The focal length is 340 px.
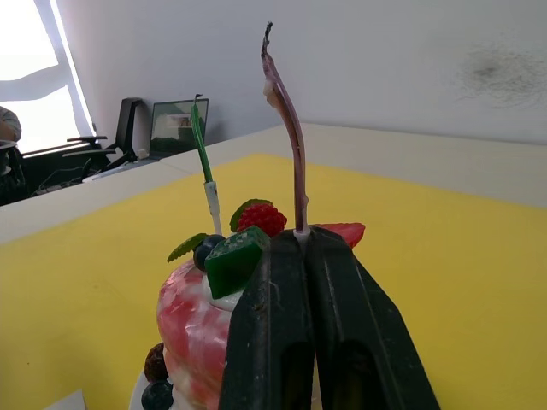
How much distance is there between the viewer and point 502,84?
1.756 feet

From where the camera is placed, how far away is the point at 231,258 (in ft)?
0.374

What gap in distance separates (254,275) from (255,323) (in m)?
0.014

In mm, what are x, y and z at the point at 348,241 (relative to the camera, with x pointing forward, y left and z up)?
(118, -27, -13)

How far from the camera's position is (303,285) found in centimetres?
6.8

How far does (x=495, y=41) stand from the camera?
1.730 ft

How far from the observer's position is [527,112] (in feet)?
1.706

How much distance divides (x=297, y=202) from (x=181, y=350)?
0.065 metres

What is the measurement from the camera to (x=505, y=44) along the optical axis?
51.8cm

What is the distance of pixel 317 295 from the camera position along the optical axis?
0.224 ft

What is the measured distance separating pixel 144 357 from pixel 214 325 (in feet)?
0.338

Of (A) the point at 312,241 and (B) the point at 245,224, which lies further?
(B) the point at 245,224

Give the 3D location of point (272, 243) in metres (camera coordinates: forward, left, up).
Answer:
(0.086, 0.000, -0.010)

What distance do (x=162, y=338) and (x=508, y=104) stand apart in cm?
63.4

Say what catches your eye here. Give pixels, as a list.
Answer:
- green candle (202,163)
- pinkish candle (299,164)

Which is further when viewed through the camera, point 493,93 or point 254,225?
point 493,93

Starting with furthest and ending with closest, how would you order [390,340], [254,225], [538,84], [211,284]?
[538,84], [254,225], [211,284], [390,340]

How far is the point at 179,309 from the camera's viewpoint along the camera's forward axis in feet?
0.404
